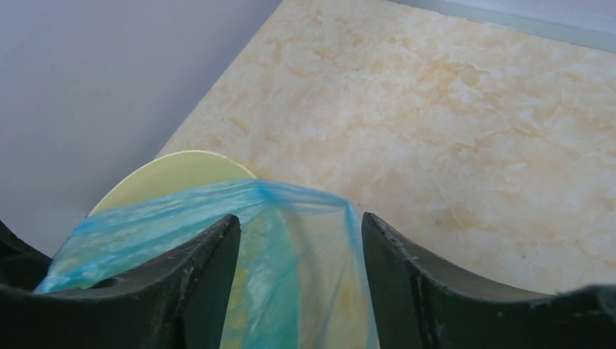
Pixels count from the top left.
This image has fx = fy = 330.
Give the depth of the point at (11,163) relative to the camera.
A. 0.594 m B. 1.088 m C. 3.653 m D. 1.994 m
A
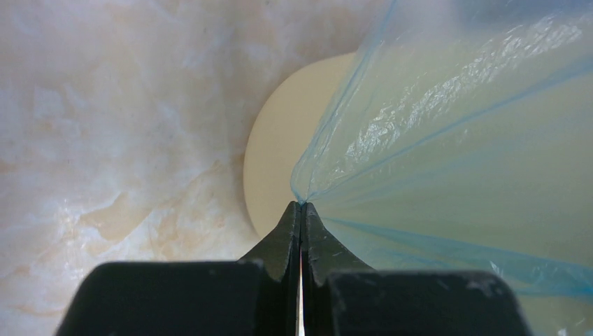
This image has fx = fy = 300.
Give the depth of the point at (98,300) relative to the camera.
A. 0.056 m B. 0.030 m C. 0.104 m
B
